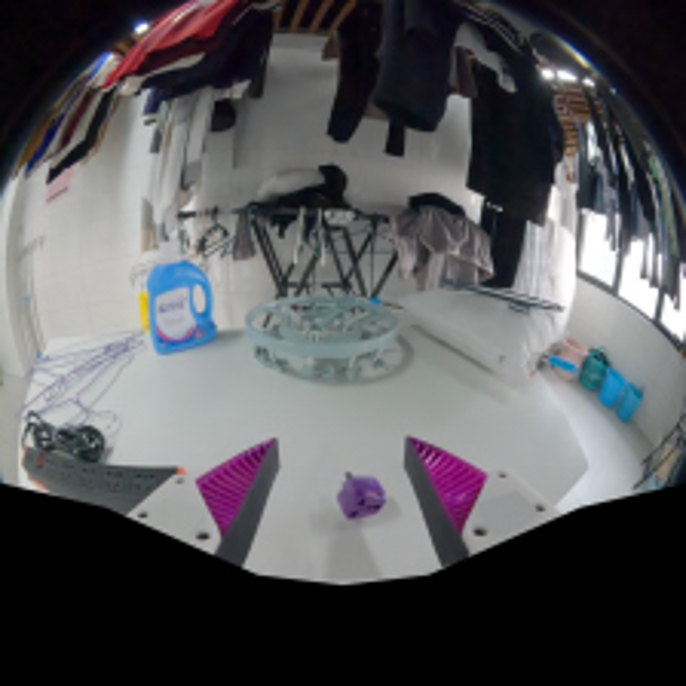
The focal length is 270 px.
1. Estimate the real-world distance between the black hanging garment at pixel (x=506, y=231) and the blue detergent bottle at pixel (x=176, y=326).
approx. 1.586 meters
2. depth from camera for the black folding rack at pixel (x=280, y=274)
approx. 1.250 meters
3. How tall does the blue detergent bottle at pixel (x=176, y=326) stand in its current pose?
approx. 0.205 meters
